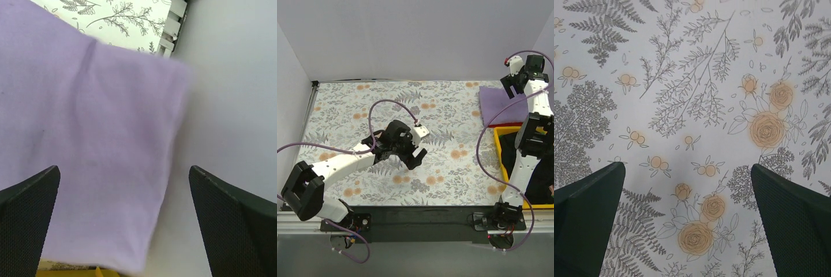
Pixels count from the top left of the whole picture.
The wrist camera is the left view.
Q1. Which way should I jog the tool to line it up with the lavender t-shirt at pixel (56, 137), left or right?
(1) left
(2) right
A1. 1

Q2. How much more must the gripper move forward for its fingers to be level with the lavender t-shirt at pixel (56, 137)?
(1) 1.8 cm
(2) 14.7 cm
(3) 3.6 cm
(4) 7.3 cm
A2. 4

